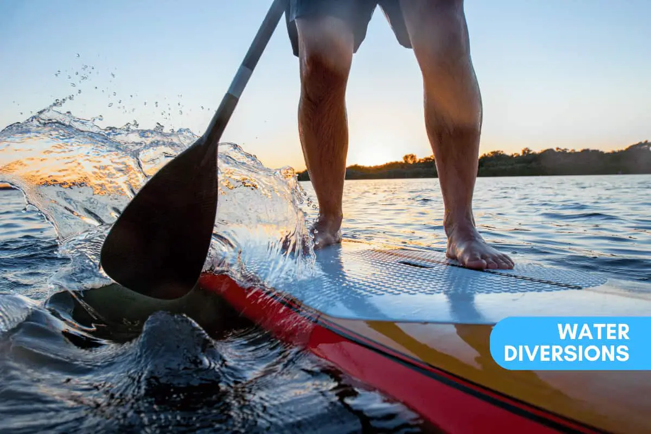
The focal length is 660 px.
Q: How distant is the point at (330, 362) from the black paddle blade at (166, 228) in meters?
A: 0.49 m.
Q: Check whether the black paddle blade at (166, 228) lies at a greater depth than the point at (621, 368).
A: Yes.
Q: Looking at this photo, what's the depth of the point at (82, 147) in meters?
A: 1.77 m.
Q: From where this photo was taken, how far away is the point at (422, 50) in meters?
A: 1.62 m.
Q: So how far away from us is the point at (330, 362) in this picture in meters?
A: 1.16 m.
Q: dist the point at (82, 147) to the point at (621, 368) in meters?
A: 1.42 m.
